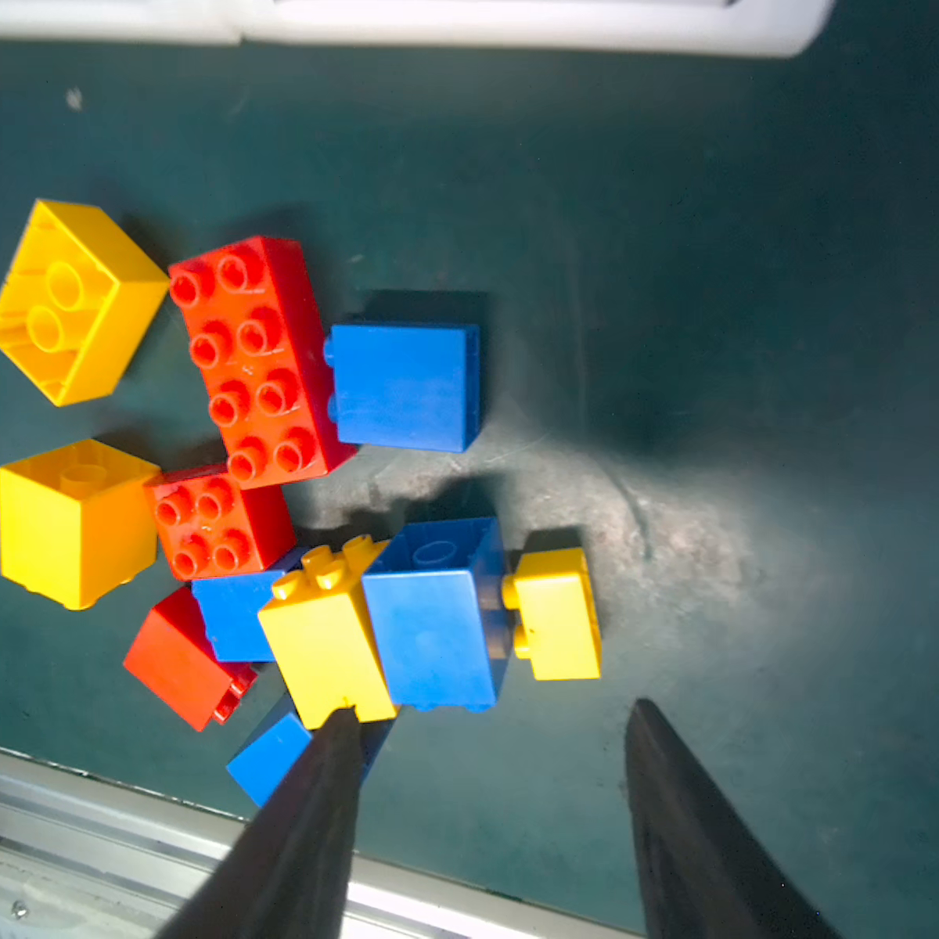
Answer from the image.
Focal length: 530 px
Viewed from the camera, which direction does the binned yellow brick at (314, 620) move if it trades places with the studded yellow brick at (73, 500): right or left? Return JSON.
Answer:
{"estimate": "left"}
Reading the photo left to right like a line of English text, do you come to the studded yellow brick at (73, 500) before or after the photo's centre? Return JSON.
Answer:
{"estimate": "before"}
